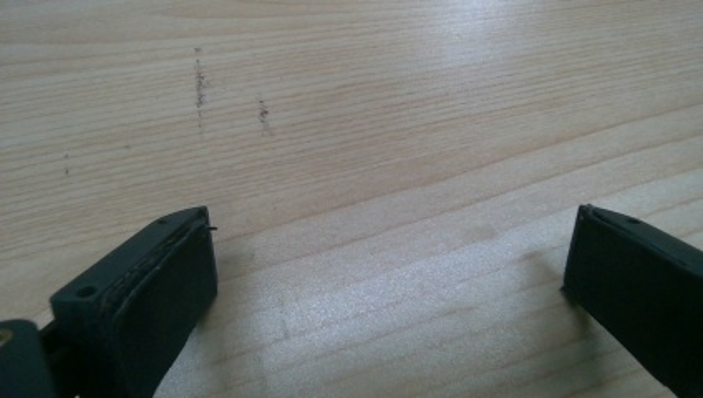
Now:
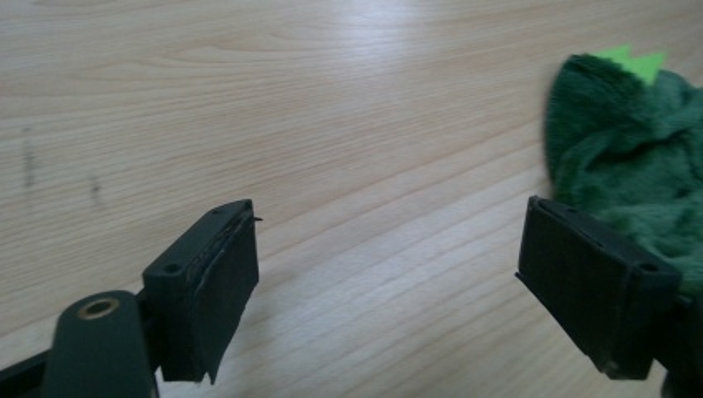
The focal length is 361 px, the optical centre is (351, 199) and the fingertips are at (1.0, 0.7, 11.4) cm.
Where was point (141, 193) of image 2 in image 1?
[311, 121]
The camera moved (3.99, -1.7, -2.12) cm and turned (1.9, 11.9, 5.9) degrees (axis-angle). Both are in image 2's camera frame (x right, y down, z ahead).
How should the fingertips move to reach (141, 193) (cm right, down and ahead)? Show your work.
Match in image 1: (311, 121)
Lens distortion: small
With the camera's turn undone = (311, 121) rotated by (-1.9, -11.9, -5.9) degrees = (225, 139)
Parallax in x = 225 - 141 = 84 px
Pixels from centre = 225 - 351 = -126 px
Depth = (focal length * move right - pixels from centre * move ahead) / parallax = (361 * 3.99 - (-126) * (-2.12)) / 84 = (1440.39 - 267.12) / 84 = 1173.27 / 84 = 14.0 cm
Right of the camera = (x - centre x) * depth / focal length = (141 - 351) * 14.0 / 361 = -8.1 cm
Down from the camera = (y - centre y) * depth / focal length = (193 - 199) * 14.0 / 361 = -0.2 cm
Offset = (right, down, depth) - fingertips = (-8.1, -0.2, 14.0) - (1.0, 0.7, 11.4) = (-9.1, -0.9, 2.6) cm
If I closed now, would that point be between the fingertips? no
